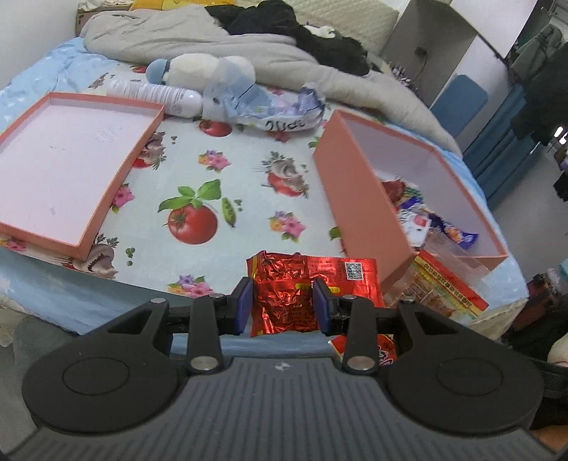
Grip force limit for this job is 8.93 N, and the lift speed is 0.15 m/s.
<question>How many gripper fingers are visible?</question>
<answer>Two</answer>
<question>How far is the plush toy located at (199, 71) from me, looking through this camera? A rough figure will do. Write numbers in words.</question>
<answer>four hundred fifty-nine millimetres</answer>
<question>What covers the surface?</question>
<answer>A pale cloth printed with tomatoes and flowers covers it.</answer>
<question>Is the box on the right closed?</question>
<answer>No, it's open.</answer>
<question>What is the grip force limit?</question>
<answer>The grip force limit is 8.93 N.</answer>
